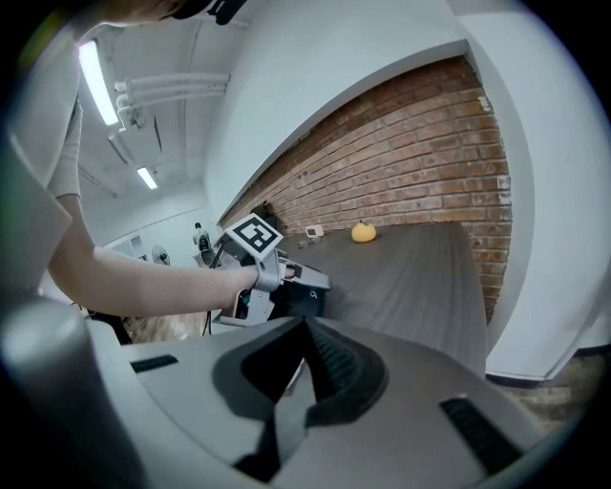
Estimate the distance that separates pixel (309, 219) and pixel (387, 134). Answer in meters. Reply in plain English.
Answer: Pixel (309, 219) and pixel (387, 134) are 0.750m apart.
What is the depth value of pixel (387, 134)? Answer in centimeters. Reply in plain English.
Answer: From where the picture was taken, pixel (387, 134) is about 50.9cm away.
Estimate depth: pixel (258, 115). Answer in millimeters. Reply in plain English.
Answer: Relative to the camera, pixel (258, 115) sits at a depth of 880mm.
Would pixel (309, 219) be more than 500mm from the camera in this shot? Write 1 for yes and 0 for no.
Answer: 1
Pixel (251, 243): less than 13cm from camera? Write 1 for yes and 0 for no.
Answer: 0
